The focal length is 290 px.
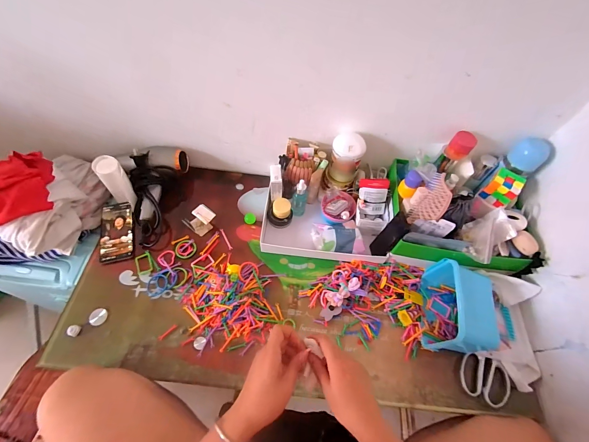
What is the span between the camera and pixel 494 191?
612mm

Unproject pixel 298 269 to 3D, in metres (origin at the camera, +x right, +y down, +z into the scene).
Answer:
(0.010, 0.115, 0.676)

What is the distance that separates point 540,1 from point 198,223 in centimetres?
81.6

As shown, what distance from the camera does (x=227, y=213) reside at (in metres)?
0.739

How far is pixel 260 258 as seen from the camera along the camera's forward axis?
2.259ft

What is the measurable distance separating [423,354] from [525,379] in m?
0.185

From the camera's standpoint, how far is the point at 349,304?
2.071 ft

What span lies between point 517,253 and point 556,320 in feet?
0.454

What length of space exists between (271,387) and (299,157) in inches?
18.65

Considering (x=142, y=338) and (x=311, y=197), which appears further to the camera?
(x=311, y=197)

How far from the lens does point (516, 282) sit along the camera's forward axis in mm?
613

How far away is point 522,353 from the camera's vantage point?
0.575m

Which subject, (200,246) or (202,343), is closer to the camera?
(202,343)

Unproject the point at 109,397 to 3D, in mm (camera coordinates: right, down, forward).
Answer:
(-287, 274, 441)

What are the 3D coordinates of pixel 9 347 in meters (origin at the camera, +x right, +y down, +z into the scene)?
(-1.265, 0.564, 1.265)

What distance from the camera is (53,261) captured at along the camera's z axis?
0.687m

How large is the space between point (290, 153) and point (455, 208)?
37.8 centimetres

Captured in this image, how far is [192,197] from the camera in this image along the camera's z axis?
32.25 inches

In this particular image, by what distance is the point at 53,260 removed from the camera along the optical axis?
2.247 ft

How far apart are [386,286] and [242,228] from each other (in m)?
0.371
